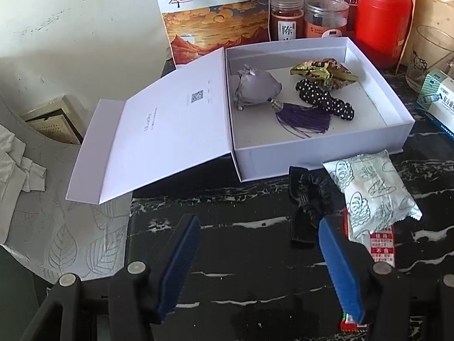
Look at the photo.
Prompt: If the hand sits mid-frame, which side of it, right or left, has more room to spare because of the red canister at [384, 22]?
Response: left

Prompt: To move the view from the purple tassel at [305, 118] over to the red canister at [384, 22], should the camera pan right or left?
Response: right

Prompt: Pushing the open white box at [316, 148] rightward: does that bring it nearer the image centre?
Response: no

